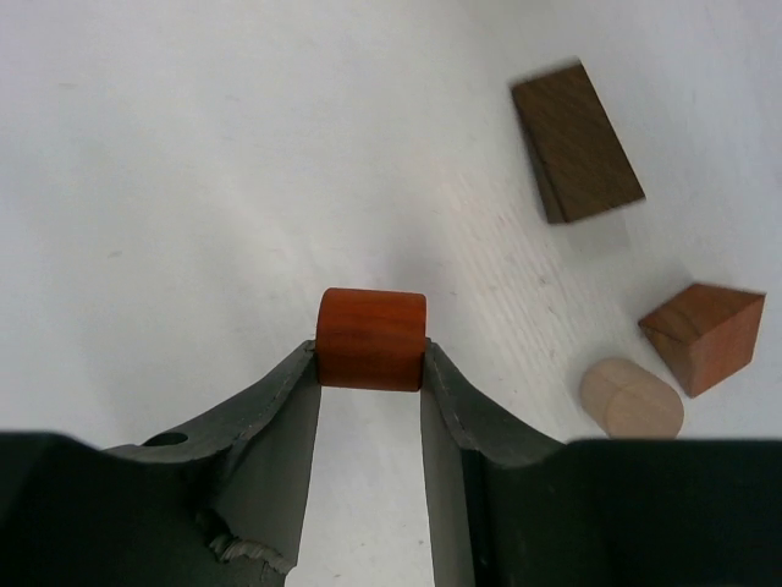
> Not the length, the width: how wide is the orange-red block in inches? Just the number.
1.2
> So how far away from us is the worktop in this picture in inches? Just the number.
8.1
